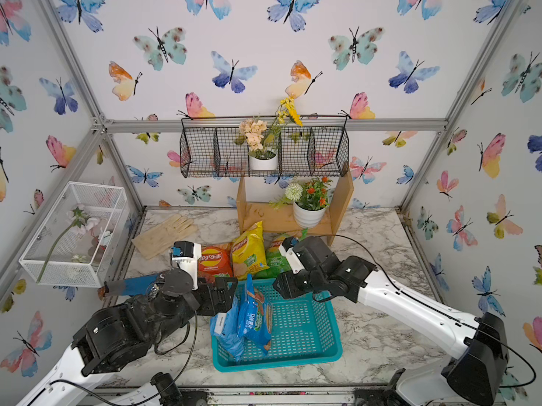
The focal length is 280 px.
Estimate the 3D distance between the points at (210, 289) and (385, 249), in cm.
83.3
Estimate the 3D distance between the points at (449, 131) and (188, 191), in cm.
101.1
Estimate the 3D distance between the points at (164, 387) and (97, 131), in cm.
80.5
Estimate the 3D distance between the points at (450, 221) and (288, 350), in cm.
71.9
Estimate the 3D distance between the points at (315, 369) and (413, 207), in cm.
81.8
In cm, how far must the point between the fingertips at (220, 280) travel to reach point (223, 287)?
9.7
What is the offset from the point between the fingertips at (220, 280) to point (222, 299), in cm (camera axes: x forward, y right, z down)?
-9.4, 1.6, 2.0
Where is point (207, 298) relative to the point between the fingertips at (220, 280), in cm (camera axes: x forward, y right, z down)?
-10.7, -1.0, 1.6
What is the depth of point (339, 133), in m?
0.958
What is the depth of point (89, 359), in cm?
38.0
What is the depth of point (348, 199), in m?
0.906
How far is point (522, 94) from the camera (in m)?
0.704
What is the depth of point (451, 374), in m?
0.450
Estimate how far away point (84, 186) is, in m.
0.760
